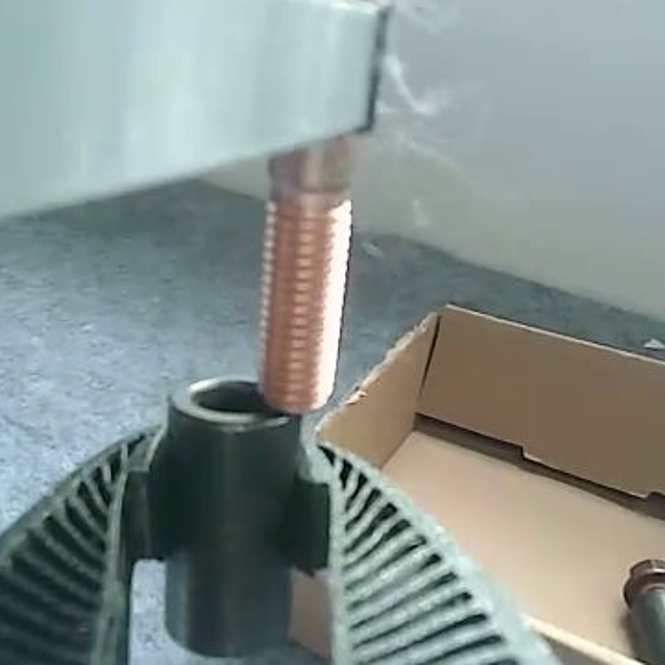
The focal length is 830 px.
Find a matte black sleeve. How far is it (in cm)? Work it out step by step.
Pixel: (224, 547)
Edge pixels: (227, 379), (227, 656)
Size in pixels = 656 - 379 = 277 px
True size: about 3.8 cm
Distance = focal length * true size / size in pixels = 830 * 3.8 / 277 = 11.4 cm
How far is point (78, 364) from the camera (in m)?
0.429
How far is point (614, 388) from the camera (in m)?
0.329
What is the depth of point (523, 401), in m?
0.347
